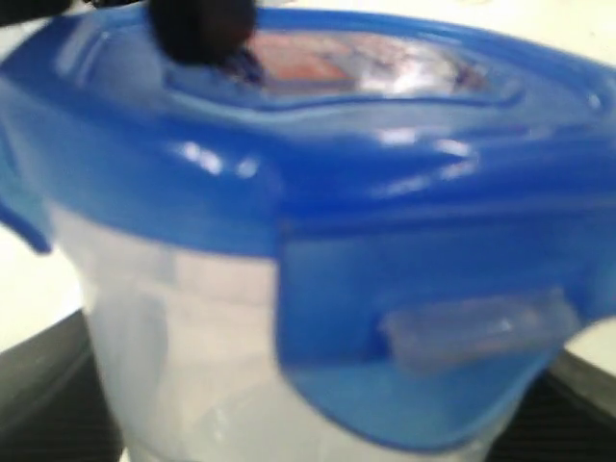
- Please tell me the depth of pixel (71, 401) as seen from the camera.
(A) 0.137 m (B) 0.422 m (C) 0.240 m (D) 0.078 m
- (D) 0.078 m
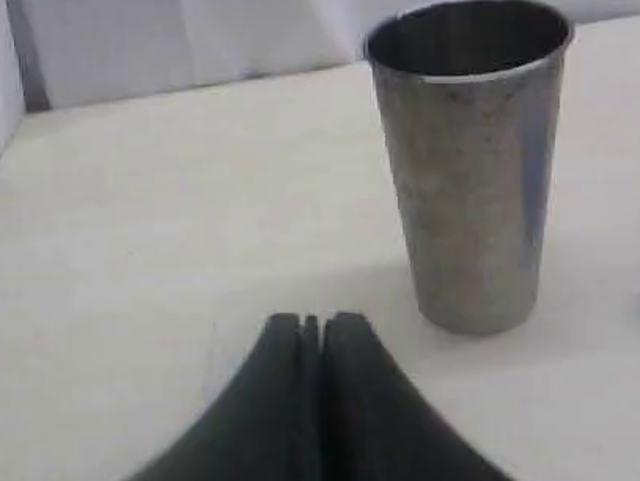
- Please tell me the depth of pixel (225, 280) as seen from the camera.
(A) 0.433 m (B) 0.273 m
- (A) 0.433 m
